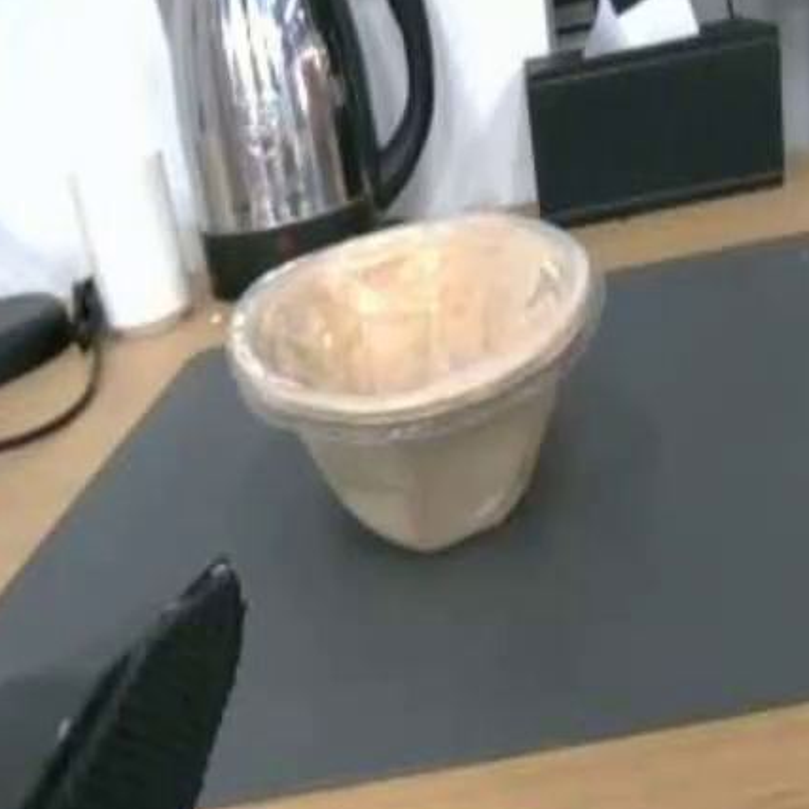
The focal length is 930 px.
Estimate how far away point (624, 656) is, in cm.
28.6
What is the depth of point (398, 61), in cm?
79.3
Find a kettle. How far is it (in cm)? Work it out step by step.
Pixel: (296, 177)
Endpoints: (177, 93), (432, 56)
Size in pixels = sqrt((432 - 177)^2 + (93 - 56)^2) = 258 px
Physical size ≈ 19.9 cm
Depth = focal length * physical size / size in pixels = 930 * 19.9 / 258 = 71.7 cm
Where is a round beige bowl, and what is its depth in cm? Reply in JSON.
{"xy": [410, 347], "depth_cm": 45.3}
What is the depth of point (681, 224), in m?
0.698
